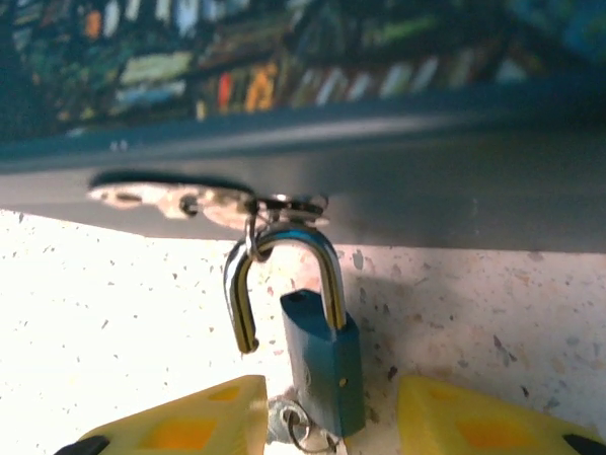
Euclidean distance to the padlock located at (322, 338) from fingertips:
0.022m
